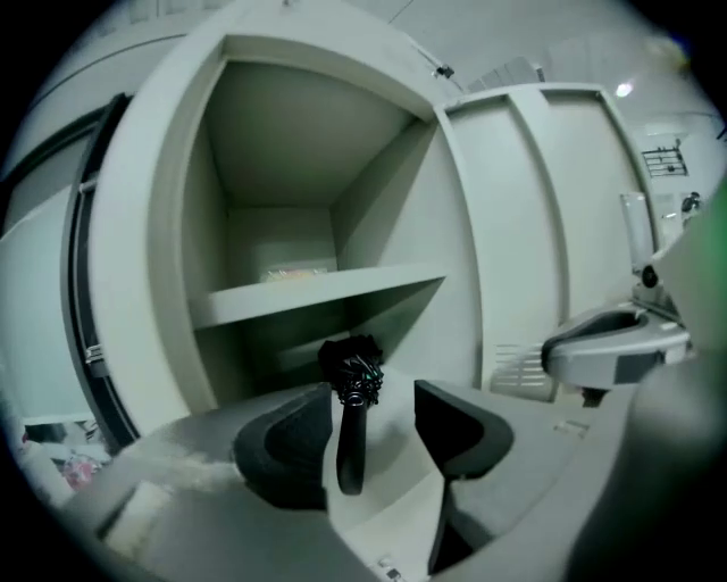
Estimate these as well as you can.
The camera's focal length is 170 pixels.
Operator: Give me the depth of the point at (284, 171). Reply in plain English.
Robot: Seen from the camera, the point at (284, 171) lies at a depth of 26.2 cm.
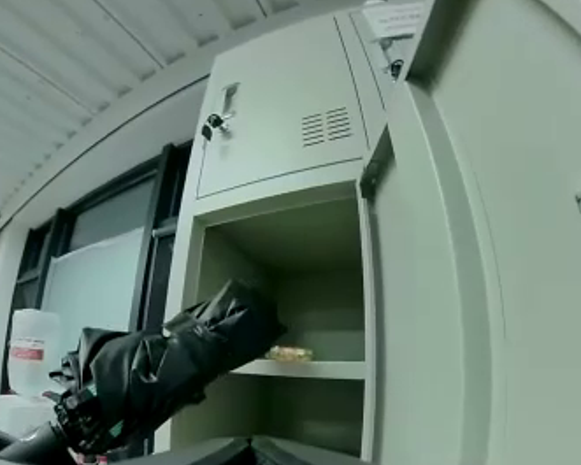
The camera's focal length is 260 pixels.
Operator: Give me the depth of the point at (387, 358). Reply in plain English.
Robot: Seen from the camera, the point at (387, 358) lies at a depth of 22.6 cm.
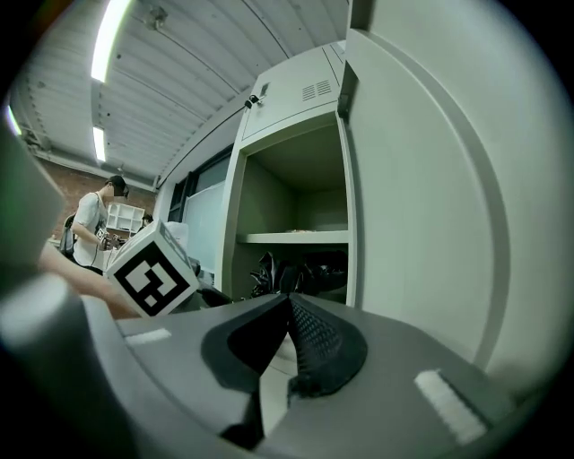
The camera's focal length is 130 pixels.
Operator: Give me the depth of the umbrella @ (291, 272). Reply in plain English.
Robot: Seen from the camera, the umbrella @ (291, 272) lies at a depth of 21.6 cm.
